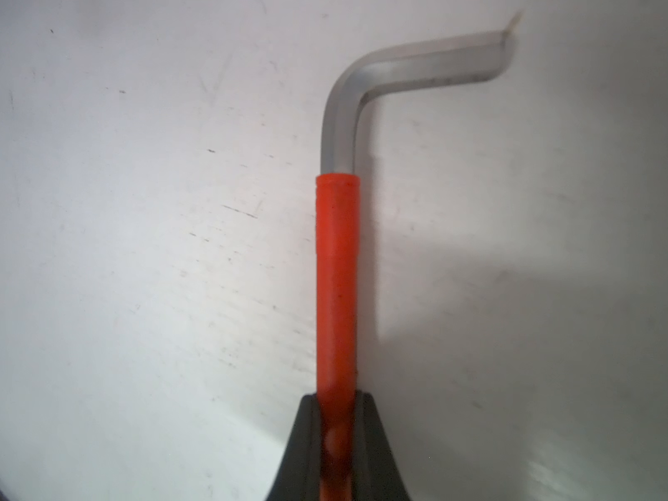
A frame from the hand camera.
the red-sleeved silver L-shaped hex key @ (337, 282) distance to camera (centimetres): 7.8
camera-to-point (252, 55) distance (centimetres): 9.4
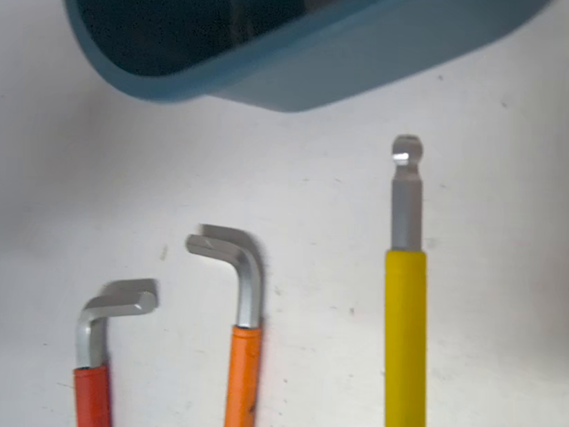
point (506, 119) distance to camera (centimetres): 14.0
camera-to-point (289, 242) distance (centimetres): 18.9
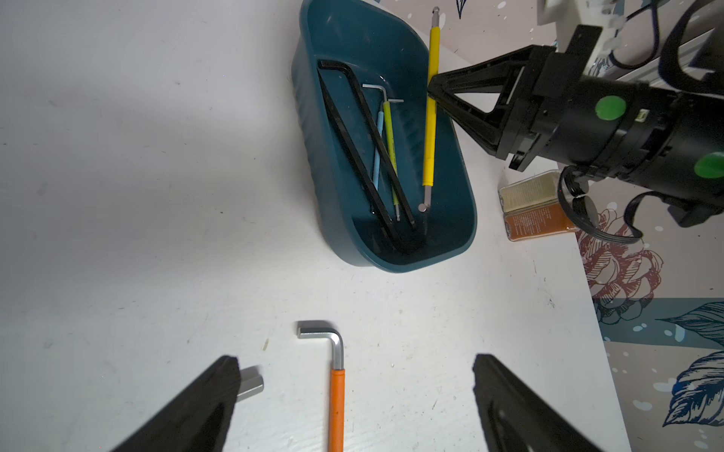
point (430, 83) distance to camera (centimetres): 21.5
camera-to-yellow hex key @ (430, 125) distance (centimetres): 22.9
